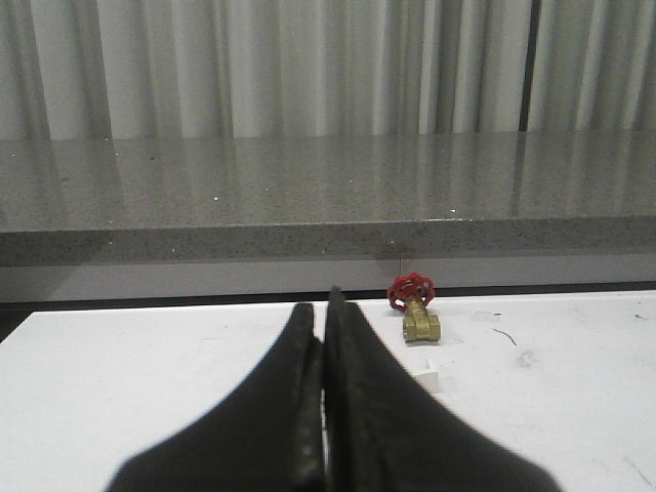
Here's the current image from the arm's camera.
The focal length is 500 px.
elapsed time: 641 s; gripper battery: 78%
**Would you say point (65,231) is behind point (111,429), depth-wise, from the camera's view? Return a boolean.**
True

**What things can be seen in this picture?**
There is a brass-coloured valve with a red handle, a small white block, a white surface, a speckled grey ledge, a pale ridged backdrop and a blurry dark shape in front.

**camera to the valve at (415,305) distance pls
No need to be exact.**
20 inches.

**How far does point (70,261) lie from the point of view of this shot? No need to be exact.**
22 inches.

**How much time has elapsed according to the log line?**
The elapsed time is 641 s.

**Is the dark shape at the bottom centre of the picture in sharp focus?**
No, the dark shape at the bottom centre is blurry.

**From the viewpoint of this shot, is point (590,263) under 10 inches away? Return a boolean.**
False

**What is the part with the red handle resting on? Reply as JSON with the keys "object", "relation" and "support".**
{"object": "part with the red handle", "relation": "on", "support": "white surface"}

